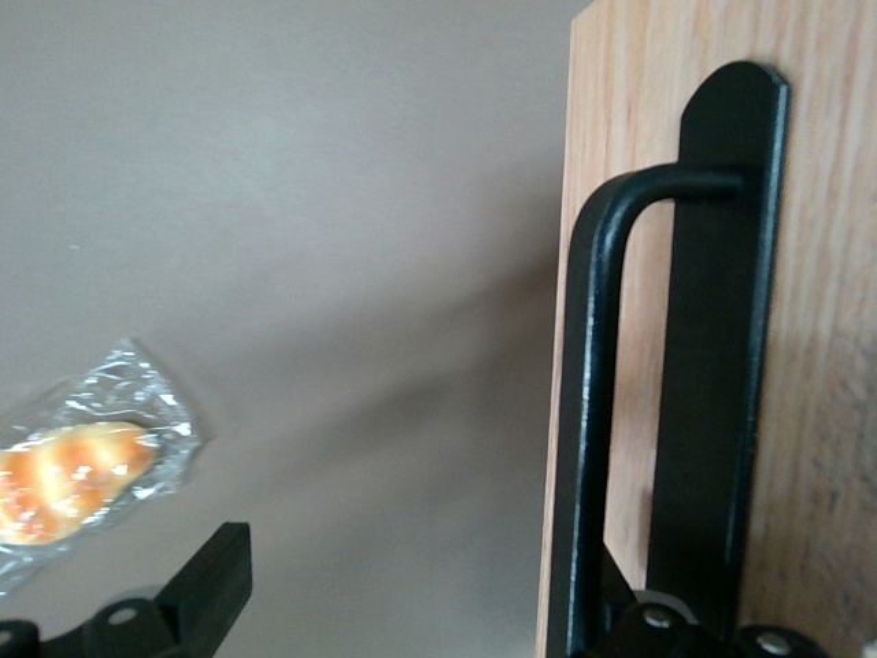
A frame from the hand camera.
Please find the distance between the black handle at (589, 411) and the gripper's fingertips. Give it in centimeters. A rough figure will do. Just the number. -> 9
